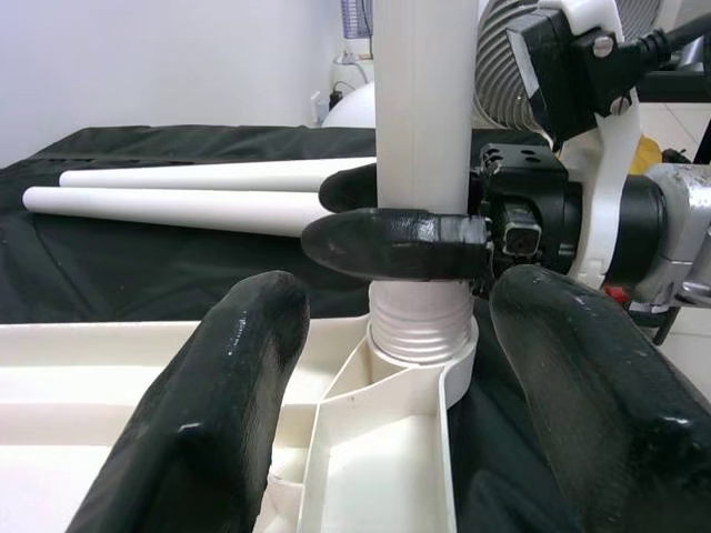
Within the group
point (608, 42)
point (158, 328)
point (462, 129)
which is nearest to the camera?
point (608, 42)

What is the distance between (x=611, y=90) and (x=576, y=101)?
0.013m

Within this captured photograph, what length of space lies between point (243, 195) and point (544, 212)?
254 millimetres

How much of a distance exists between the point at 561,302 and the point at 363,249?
9.6 centimetres

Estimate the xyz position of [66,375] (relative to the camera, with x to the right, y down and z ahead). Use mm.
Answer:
(-164, 56, 246)

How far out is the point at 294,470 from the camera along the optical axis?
0.644 feet

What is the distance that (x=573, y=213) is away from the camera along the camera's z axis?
168 mm

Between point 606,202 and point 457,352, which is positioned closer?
point 606,202

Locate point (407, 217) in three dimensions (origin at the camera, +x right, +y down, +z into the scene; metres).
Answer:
(0.016, -0.021, 0.161)

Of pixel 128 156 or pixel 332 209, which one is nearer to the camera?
pixel 332 209

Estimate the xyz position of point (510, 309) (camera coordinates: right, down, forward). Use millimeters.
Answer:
(31, 7, 92)

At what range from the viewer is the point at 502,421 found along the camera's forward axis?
0.691 feet

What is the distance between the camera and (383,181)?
0.600 ft

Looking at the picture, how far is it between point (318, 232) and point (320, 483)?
10.3 cm

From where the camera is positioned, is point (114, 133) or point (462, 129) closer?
point (462, 129)

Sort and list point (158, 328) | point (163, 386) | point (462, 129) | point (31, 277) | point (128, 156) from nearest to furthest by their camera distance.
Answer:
point (163, 386)
point (462, 129)
point (158, 328)
point (31, 277)
point (128, 156)

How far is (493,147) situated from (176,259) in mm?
258

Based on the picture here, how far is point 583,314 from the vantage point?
0.231ft

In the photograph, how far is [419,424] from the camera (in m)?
0.205

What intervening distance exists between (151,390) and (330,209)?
189 mm

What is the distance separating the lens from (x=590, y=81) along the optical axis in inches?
5.37

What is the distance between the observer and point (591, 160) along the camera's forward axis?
16.3 centimetres

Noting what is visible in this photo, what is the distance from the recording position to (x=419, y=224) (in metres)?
0.159
